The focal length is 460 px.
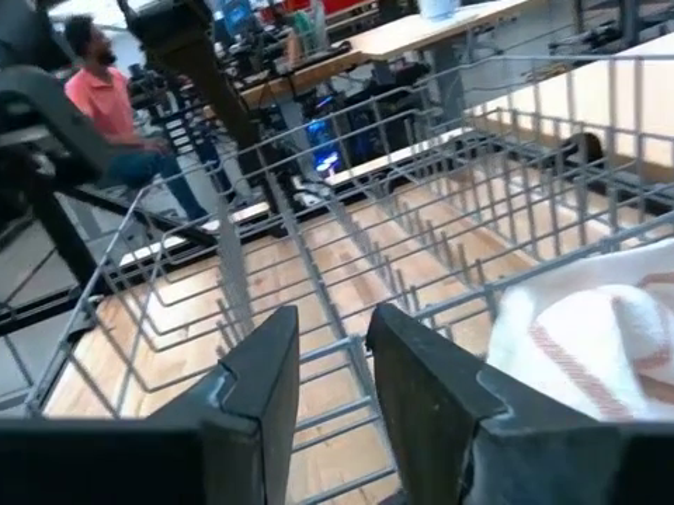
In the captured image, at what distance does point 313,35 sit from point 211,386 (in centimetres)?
270.9

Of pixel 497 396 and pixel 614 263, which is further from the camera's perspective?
pixel 614 263

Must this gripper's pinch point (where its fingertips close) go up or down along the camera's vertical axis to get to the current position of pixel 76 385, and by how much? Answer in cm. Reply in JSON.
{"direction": "down", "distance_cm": 15.3}

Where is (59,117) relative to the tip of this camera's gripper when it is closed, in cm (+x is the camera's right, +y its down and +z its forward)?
(-11.6, -7.5, 7.0)

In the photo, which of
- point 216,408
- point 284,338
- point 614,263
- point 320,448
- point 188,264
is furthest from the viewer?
point 188,264

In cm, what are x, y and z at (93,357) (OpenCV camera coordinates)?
(-34.3, 14.7, 60.9)

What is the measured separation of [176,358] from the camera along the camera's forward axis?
0.544 meters

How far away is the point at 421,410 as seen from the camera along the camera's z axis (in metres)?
0.077

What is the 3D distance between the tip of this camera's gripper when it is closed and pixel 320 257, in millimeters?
544

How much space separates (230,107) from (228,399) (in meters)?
0.592

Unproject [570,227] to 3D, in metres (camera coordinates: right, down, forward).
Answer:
(0.251, -0.027, 0.515)

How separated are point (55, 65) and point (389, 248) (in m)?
0.449

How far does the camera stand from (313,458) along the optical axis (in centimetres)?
36.1

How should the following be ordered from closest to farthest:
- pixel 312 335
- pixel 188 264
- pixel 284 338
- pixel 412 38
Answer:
pixel 284 338, pixel 312 335, pixel 188 264, pixel 412 38

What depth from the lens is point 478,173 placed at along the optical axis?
0.751m

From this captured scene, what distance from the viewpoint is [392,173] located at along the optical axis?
2.680ft

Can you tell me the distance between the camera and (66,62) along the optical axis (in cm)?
25.7

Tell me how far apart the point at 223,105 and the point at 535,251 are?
16.58 inches

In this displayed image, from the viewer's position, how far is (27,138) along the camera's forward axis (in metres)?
0.184

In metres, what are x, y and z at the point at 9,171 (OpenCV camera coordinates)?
(-0.149, -0.037, 0.193)

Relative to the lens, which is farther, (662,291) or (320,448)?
(320,448)

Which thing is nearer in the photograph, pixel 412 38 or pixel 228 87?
pixel 228 87

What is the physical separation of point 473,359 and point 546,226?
0.538 m

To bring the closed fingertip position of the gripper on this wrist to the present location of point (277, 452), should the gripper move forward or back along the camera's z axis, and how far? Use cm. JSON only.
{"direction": "back", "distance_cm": 4.2}

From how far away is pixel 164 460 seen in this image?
0.033 meters

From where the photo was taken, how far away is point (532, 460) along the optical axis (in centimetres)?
4.9

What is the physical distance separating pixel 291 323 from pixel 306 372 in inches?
14.85
